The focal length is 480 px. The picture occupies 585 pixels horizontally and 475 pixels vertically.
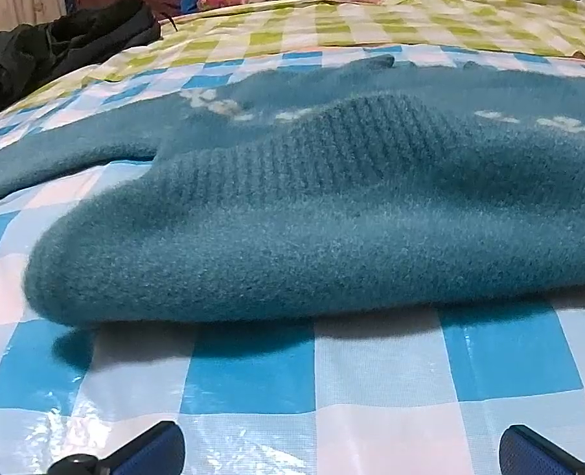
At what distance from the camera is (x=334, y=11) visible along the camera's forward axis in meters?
1.019

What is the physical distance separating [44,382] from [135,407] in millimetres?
56

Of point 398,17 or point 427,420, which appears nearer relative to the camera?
point 427,420

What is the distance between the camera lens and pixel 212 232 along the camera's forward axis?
0.716 feet

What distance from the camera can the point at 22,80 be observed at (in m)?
0.774

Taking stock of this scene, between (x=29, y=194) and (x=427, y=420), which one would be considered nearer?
(x=427, y=420)

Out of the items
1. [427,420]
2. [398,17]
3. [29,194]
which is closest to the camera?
[427,420]

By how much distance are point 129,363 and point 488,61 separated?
59.1 cm

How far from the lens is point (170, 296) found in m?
0.195

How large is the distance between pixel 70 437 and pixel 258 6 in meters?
1.242

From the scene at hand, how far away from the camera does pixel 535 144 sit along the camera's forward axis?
20.3 cm

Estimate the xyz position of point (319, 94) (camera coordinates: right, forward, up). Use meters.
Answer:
(0.022, 0.439, 0.134)

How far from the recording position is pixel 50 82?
0.831m

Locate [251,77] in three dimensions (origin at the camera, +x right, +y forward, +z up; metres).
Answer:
(-0.045, 0.487, 0.168)

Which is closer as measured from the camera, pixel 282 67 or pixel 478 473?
pixel 478 473

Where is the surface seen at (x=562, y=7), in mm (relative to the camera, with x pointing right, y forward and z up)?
(732, 1115, 695)

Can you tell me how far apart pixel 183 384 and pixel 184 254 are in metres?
0.055

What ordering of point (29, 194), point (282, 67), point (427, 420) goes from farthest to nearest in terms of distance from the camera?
point (282, 67) > point (29, 194) > point (427, 420)

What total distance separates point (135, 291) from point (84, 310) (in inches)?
1.08

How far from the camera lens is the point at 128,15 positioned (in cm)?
95.8

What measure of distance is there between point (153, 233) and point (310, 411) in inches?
4.17

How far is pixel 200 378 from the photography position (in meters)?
0.193

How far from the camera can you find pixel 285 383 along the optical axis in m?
0.185
